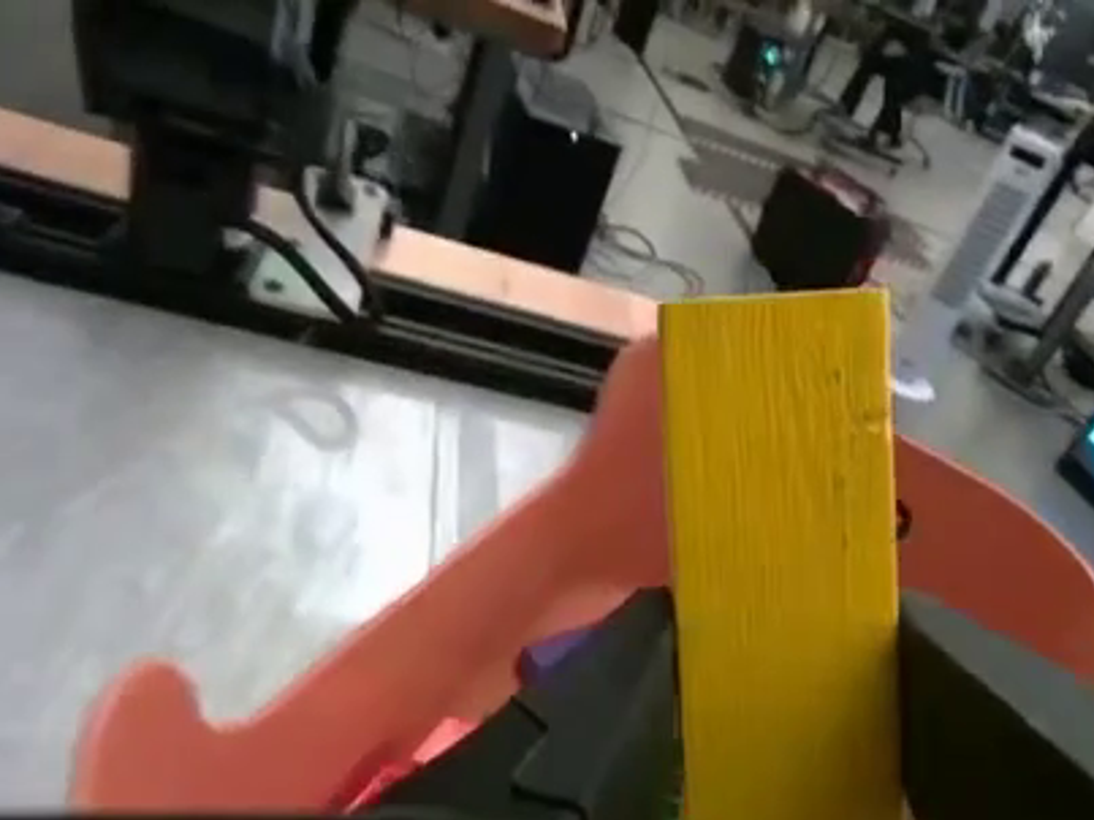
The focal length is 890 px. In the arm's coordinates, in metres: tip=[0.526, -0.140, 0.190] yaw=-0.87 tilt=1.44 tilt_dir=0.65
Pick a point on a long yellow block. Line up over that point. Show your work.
Long yellow block: pixel (780, 612)
Going straight down, the gripper lands at: (766, 638)
Offset right in the image ≈ -0.004 m
Offset up in the image ≈ -0.009 m (measured in the arm's xy plane; from this camera angle, the point appears above the landing spot)
Image right, in the arm's axes = (cos(yaw), sin(yaw)) = (cos(-0.87), sin(-0.87)) = (0.645, -0.764)
Image up, in the arm's axes = (-sin(yaw), cos(yaw)) = (0.764, 0.645)
Move = offset right · image right + offset up · image up = -0.004 · (0.645, -0.764) + (-0.009) · (0.764, 0.645) = (-0.009, -0.003) m
Goal = tip + move = (0.526, -0.140) + (-0.009, -0.003) = (0.517, -0.143) m
Distance to move = √((-0.009)² + (-0.003)²) = 0.009 m
Lined up already (within 0.02 m)? 0.009 < 0.02, so yes
